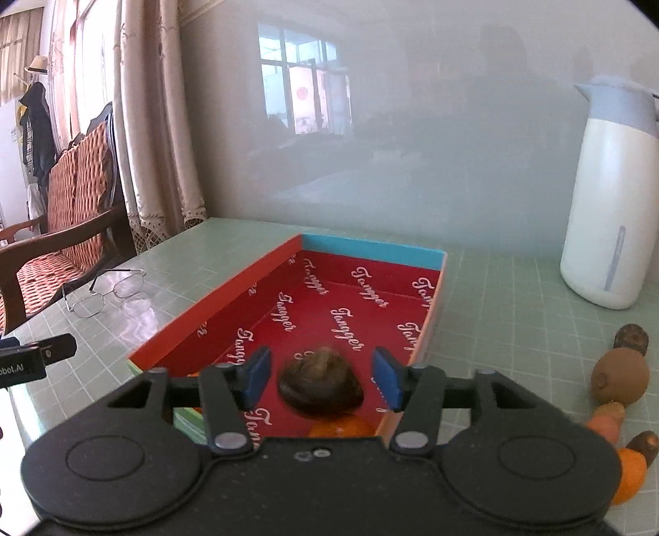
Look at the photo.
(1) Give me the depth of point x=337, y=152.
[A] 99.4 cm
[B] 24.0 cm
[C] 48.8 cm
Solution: C
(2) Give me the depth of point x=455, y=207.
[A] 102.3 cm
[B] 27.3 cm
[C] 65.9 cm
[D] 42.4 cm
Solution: D
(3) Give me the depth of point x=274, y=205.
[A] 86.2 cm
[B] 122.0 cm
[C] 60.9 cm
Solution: C
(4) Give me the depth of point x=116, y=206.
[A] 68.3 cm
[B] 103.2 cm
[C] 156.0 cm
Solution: A
